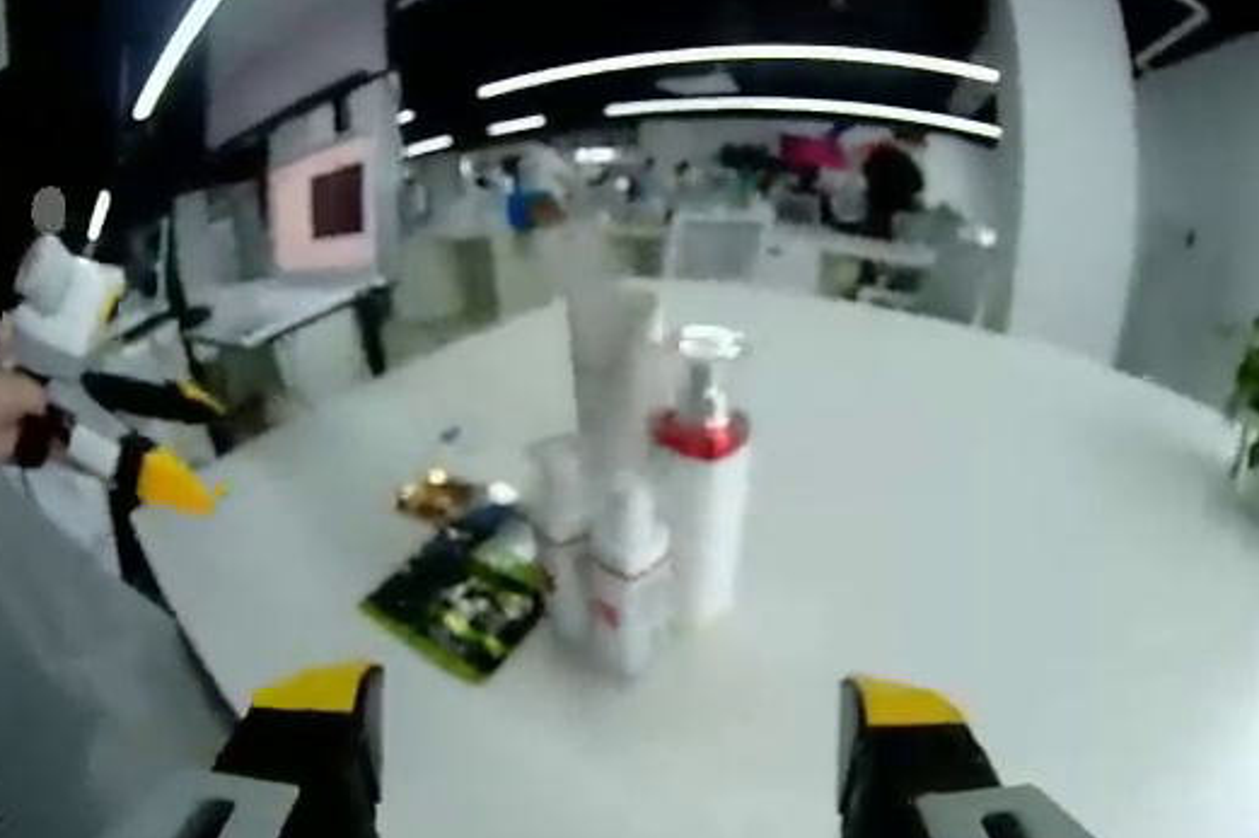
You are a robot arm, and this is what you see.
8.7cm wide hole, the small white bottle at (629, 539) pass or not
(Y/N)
Y
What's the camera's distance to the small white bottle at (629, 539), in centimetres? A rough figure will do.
It's about 21cm away.
